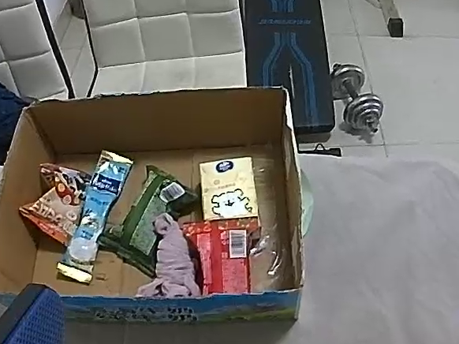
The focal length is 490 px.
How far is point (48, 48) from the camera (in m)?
0.997
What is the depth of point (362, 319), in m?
0.462
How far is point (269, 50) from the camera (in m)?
1.513
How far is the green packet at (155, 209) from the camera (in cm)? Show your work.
True span ≈ 10.8 cm
Edges: (124, 261), (175, 178)
Span in pixels = √((175 - 124)² + (261 - 178)²) = 97 px
Depth = focal length · true span / span in pixels = 490 · 10.8 / 97 = 54.6 cm
